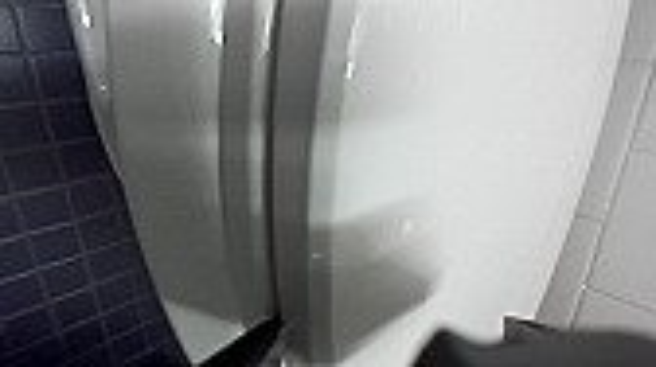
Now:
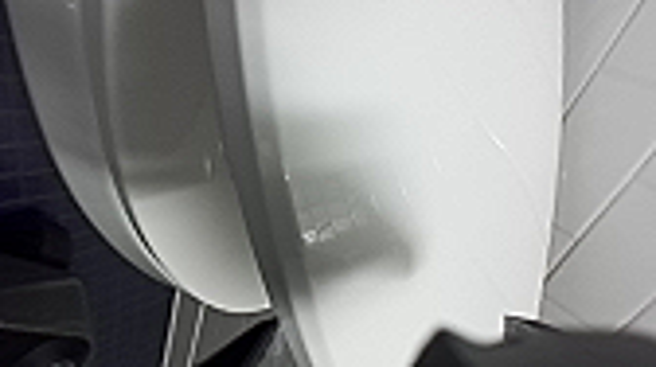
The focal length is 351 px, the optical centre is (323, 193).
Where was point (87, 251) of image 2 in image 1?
out of view
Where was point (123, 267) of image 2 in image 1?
out of view
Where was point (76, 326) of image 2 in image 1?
out of view
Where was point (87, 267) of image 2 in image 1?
out of view
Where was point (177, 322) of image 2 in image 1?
out of view
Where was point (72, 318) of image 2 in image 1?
out of view
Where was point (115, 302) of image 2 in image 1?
out of view
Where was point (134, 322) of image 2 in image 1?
out of view
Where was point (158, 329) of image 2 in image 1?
out of view
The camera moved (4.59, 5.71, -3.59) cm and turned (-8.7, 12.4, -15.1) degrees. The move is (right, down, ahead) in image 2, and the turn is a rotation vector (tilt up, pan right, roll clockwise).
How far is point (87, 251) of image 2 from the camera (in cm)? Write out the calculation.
Same point in image 1: out of view, so can't triangulate
Depth by eye ≈ 71.7 cm
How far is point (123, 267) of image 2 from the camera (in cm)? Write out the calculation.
Same point in image 1: out of view, so can't triangulate
Depth by eye ≈ 80.2 cm
